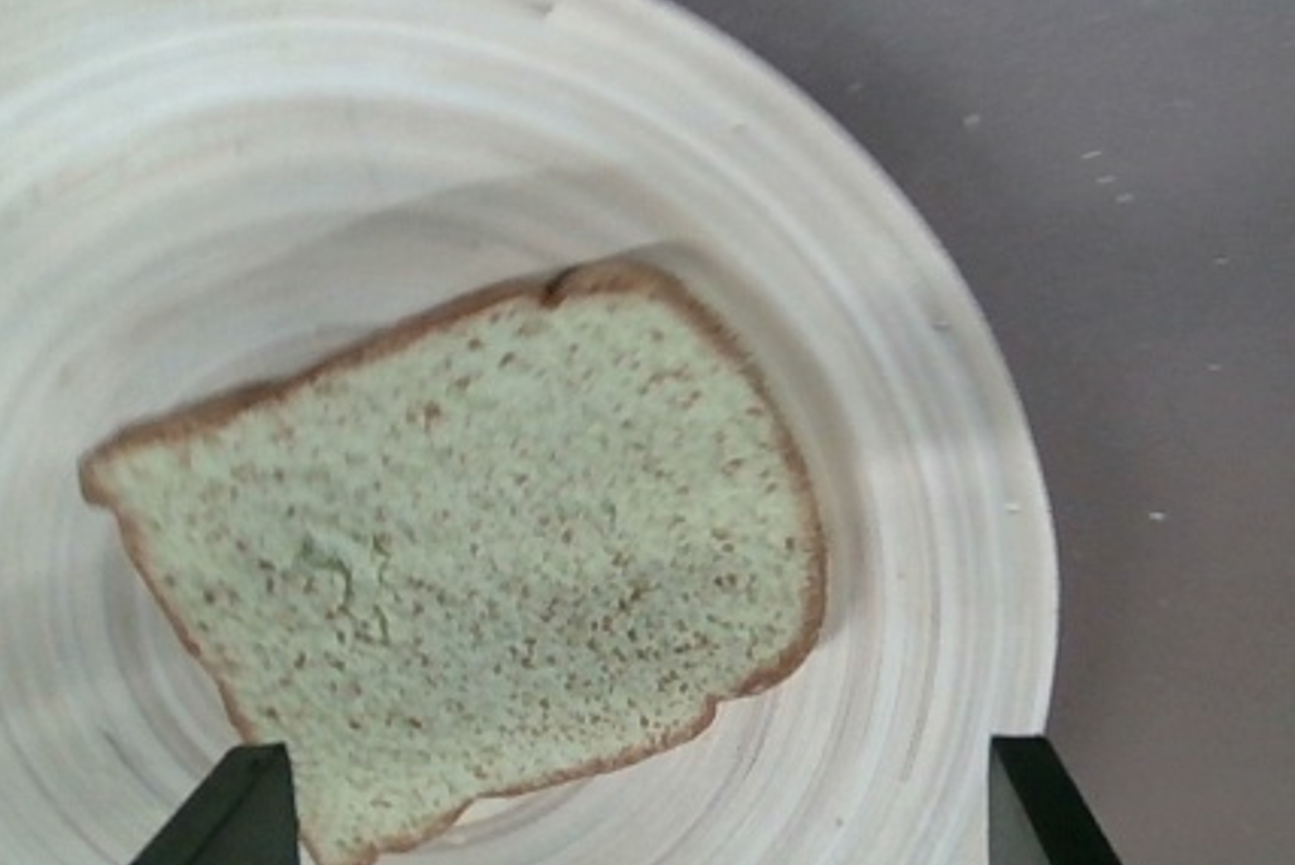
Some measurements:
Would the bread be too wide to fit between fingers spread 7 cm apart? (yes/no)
yes
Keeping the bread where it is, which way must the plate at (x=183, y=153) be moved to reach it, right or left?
right
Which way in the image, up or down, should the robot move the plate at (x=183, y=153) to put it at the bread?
down
